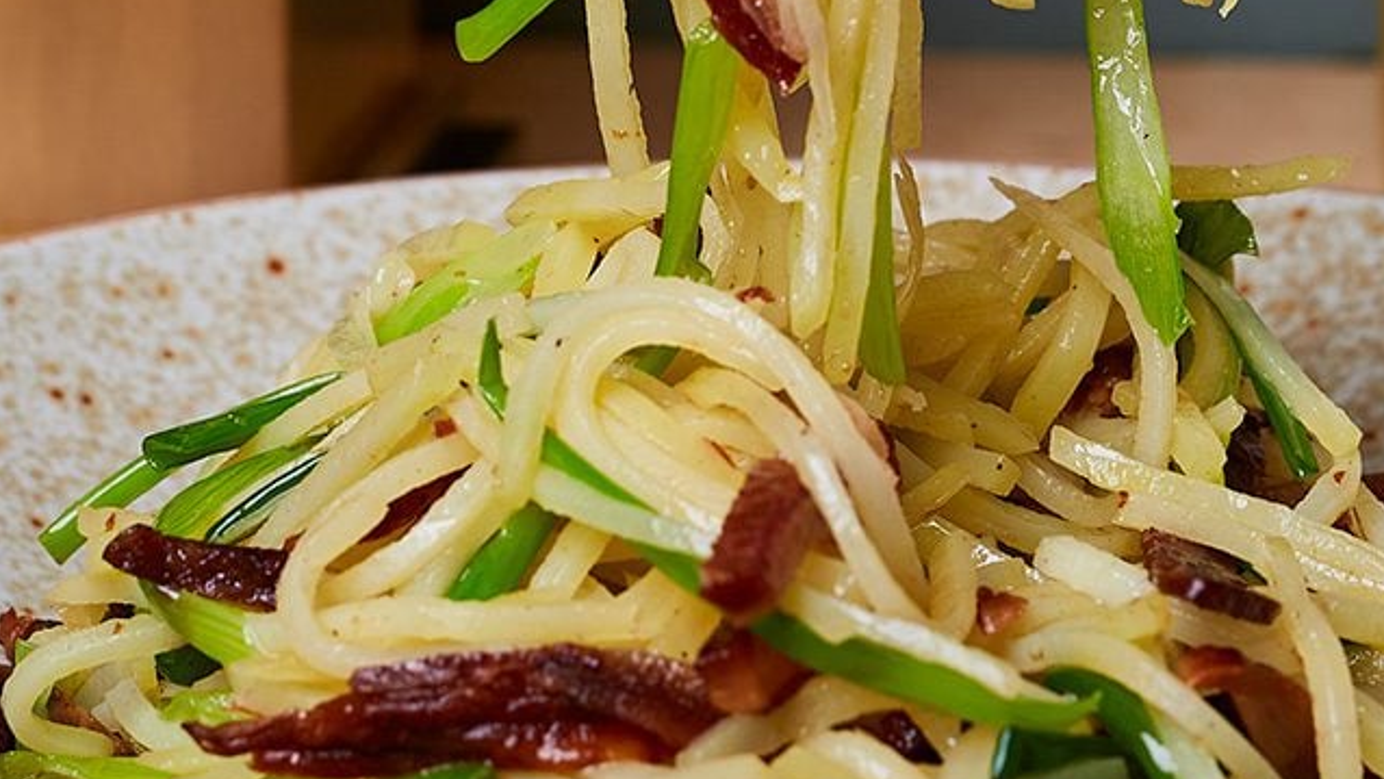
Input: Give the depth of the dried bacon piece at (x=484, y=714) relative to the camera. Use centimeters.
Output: 42.4
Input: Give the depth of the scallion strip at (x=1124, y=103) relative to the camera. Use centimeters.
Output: 46.1
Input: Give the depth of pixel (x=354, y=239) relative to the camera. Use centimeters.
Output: 55.4
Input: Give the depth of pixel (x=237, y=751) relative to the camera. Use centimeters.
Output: 42.7
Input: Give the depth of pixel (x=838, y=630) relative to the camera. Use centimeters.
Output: 41.7
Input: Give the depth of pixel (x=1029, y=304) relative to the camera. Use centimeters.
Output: 48.3
